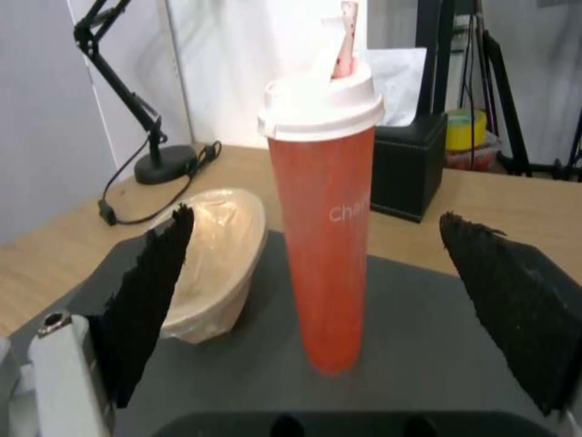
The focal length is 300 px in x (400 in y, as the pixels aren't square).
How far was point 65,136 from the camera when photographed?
36.62 inches

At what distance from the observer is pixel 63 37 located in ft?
2.952

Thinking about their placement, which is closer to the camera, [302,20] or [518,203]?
[518,203]

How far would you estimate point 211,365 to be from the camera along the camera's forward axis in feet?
0.966

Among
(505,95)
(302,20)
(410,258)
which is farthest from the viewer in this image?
(505,95)

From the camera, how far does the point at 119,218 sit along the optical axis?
557 millimetres

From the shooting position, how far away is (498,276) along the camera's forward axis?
0.299ft

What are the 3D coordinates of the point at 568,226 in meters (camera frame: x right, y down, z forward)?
(0.367, 0.008, 0.385)

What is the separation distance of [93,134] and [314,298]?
106.6 centimetres

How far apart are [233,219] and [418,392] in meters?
0.259

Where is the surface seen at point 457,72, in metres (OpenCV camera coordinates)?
(0.808, -0.528, 1.416)

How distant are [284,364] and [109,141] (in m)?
1.046

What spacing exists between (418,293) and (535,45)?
2708mm

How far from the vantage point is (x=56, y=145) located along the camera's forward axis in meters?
0.910

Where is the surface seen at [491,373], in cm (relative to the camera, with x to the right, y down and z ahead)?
(17.4, 10.1, 25.3)

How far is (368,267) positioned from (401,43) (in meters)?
0.548

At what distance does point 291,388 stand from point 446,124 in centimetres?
38.5

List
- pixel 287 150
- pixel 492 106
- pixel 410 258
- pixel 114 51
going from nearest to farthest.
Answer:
pixel 287 150 → pixel 410 258 → pixel 114 51 → pixel 492 106

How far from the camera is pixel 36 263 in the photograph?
471 millimetres

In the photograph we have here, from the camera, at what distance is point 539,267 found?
0.270 feet

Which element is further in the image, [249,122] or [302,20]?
[249,122]

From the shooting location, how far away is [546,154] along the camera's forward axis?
2348mm

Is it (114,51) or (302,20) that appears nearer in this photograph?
(302,20)
